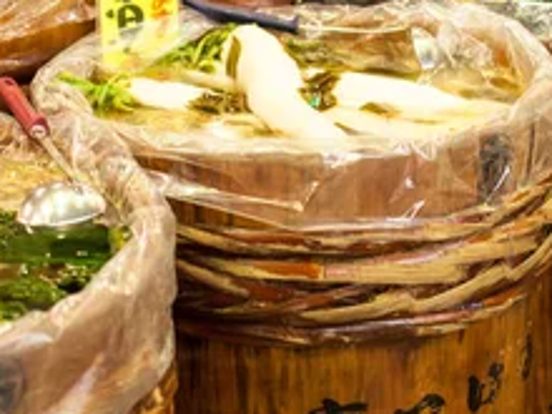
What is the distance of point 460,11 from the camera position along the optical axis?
8.87 ft

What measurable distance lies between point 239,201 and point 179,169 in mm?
92

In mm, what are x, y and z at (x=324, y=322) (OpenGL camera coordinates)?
(61, -144, -2177)

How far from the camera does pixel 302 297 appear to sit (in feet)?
7.10

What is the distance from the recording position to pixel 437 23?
271 centimetres

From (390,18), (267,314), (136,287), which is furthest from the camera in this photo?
(390,18)

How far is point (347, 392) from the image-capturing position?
87.9 inches

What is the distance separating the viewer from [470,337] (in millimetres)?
2281

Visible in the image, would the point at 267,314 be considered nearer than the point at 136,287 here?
No

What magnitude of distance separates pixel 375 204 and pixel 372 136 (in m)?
0.14

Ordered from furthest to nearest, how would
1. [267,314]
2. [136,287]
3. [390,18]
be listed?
[390,18]
[267,314]
[136,287]

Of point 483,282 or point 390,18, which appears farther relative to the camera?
point 390,18

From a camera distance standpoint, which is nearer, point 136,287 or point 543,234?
point 136,287

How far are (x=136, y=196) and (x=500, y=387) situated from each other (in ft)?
2.10

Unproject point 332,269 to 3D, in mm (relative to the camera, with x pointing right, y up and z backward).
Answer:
(70, -77, -2143)

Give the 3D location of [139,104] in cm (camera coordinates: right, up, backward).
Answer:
(-19, 14, -245)

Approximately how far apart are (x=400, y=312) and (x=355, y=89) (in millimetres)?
391

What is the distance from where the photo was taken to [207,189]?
2159 millimetres

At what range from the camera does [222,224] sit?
7.09 ft

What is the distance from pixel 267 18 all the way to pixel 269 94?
1.33 feet

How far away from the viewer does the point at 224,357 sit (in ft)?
7.38

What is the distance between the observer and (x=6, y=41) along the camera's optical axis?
278 cm

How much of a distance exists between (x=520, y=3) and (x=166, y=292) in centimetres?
107
